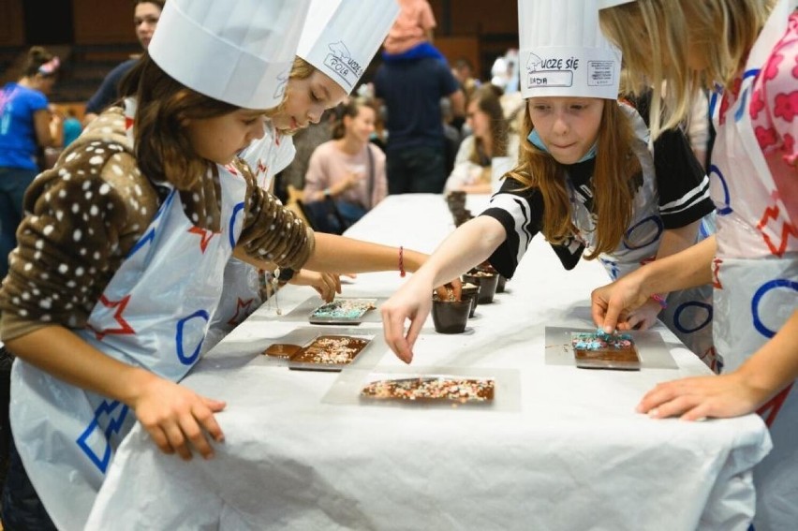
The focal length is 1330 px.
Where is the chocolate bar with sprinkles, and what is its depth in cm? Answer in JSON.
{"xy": [431, 390], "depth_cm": 153.9}
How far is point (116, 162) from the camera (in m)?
1.51
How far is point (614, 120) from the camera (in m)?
1.82
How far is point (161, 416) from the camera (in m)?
1.46
